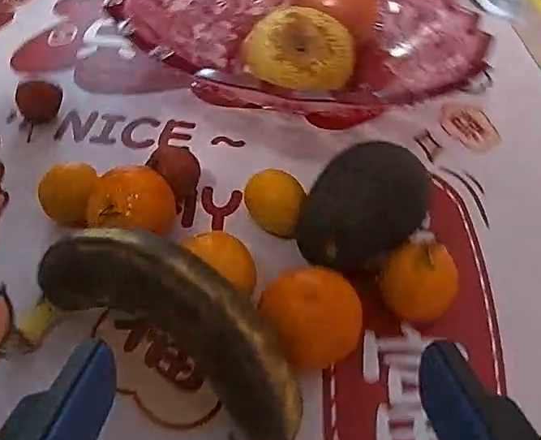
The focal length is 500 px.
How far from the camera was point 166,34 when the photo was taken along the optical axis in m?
0.337

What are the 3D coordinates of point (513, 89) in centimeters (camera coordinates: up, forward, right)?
(11.9, 40.6, 22.3)

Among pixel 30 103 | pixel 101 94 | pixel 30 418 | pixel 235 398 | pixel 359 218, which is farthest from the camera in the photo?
pixel 101 94

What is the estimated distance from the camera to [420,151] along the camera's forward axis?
0.329 meters

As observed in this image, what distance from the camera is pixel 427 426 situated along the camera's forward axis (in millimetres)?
205

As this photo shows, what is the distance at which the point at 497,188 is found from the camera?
0.314 m

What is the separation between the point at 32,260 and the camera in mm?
239

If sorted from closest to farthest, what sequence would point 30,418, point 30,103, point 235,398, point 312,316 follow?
point 30,418
point 235,398
point 312,316
point 30,103

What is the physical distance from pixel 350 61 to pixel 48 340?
25.3cm

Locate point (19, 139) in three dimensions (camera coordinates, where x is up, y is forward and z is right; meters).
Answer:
(0.053, 0.297, -0.167)

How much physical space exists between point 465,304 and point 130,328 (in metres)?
0.173

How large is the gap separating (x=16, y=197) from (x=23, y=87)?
82mm

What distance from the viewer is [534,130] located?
36.8cm

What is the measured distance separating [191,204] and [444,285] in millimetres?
143

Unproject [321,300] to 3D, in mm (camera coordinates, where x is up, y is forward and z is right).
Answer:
(-34, 205, 21)

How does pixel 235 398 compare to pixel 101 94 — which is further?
pixel 101 94

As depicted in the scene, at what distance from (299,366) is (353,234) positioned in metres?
0.064

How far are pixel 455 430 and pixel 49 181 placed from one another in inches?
8.95

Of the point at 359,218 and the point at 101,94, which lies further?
the point at 101,94

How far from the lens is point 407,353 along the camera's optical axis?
229 mm

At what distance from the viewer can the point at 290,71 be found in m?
0.310

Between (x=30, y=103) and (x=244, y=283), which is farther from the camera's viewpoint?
(x=30, y=103)

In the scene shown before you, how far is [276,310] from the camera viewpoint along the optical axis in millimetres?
209
